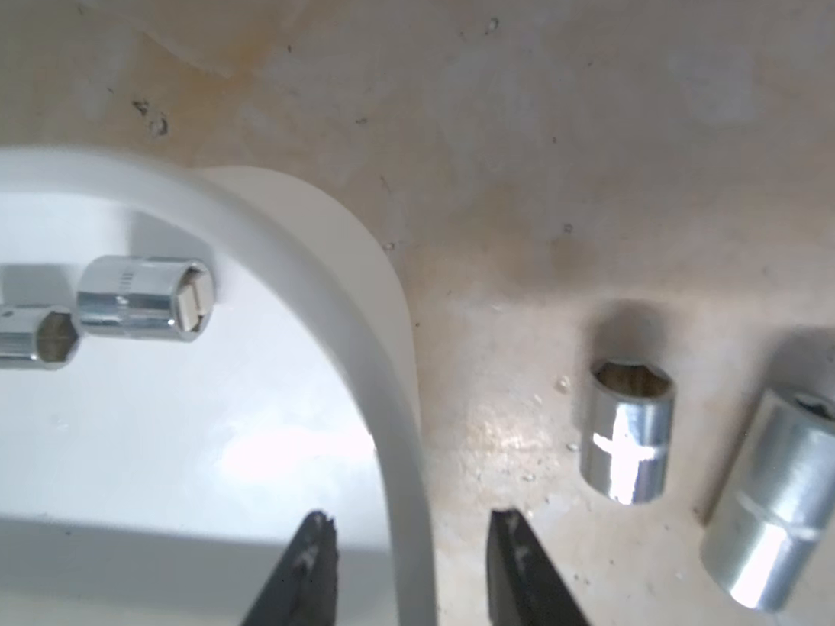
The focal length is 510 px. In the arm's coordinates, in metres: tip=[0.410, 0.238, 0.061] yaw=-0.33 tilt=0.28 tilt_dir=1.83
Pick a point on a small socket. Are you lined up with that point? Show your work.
Small socket: at (1, 337)
Spot straight below the gripper: (423, 407)
Error right in the picture ≈ -0.100 m
Error up in the picture ≈ 0.023 m
Picture right, in the arm's axes = (cos(yaw), sin(yaw)) = (cos(-0.33), sin(-0.33)) = (0.946, -0.324)
Picture up, in the arm's axes = (-sin(yaw), cos(yaw)) = (0.324, 0.946)
Move = error right × picture right + error up × picture up = -0.100 × (0.946, -0.324) + 0.023 × (0.324, 0.946) = (-0.087, 0.054) m
Target = tip + move = (0.410, 0.238) + (-0.087, 0.054) = (0.323, 0.292) m
Length of the move = √((-0.087)² + 0.054²) = 0.102 m
Lined up (within 0.02 m)? 0.102 ≥ 0.02, so no
